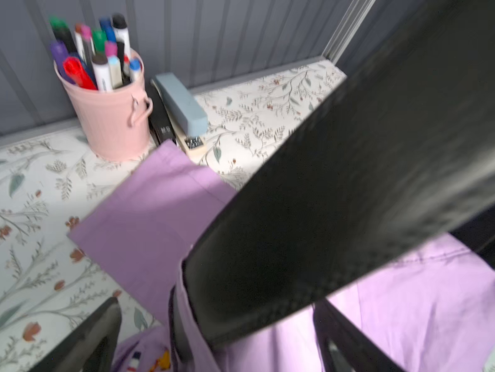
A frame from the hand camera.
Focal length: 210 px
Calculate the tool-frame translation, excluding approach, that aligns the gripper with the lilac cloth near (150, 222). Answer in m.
left: 0.087, down: 0.076
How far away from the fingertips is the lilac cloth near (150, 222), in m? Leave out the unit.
0.204
